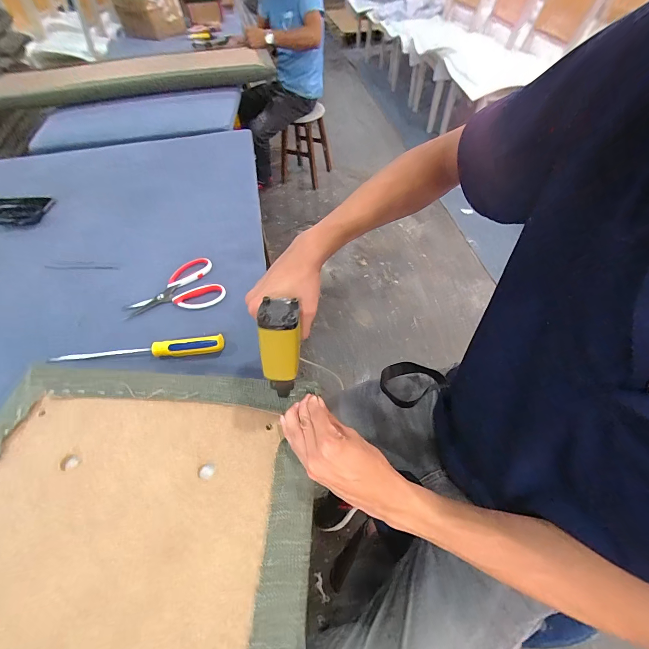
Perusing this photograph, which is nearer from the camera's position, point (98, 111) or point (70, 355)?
point (70, 355)

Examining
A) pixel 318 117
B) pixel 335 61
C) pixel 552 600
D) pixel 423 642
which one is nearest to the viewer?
pixel 552 600

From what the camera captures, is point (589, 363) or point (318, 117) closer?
point (589, 363)

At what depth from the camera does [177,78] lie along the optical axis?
1.218 metres

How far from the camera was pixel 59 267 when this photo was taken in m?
0.659

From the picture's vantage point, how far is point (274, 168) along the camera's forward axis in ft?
7.460

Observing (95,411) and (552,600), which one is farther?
(95,411)

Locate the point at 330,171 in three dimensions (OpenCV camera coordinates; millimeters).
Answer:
(44, -1114, 2273)

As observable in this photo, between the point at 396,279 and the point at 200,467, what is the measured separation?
1.420 m

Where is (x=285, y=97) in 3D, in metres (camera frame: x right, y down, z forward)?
(-0.217, -1.260, 1.728)

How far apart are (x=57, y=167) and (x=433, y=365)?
140.5 cm

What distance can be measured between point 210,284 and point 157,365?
0.579 ft

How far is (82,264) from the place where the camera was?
2.159ft

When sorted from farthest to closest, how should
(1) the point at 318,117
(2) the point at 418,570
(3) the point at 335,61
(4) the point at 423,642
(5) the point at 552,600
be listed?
(3) the point at 335,61
(1) the point at 318,117
(2) the point at 418,570
(4) the point at 423,642
(5) the point at 552,600

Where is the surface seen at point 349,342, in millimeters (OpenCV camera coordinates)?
(110, 83, 1381)

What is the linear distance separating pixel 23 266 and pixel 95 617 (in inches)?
27.58

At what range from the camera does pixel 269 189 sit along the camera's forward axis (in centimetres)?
202.4

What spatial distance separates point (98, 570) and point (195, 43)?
2.532m

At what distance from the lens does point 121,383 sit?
16.44 inches

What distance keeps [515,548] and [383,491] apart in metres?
0.123

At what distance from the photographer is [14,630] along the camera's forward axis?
270 mm

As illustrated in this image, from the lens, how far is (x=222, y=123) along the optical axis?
4.771ft

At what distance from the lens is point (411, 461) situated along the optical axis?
0.498 m
